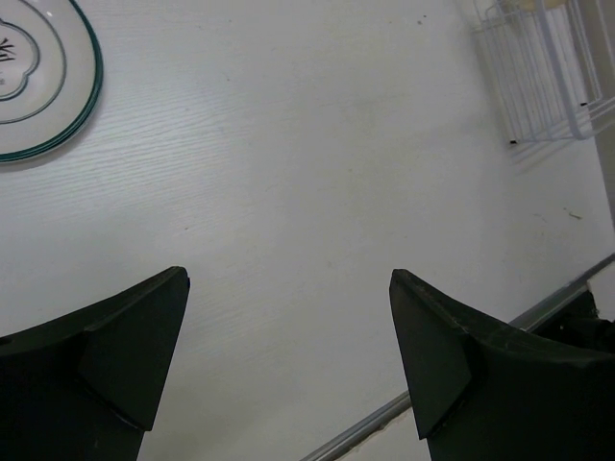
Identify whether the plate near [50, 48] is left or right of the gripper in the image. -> Left
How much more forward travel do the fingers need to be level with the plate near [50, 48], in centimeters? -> ~25.5 centimeters
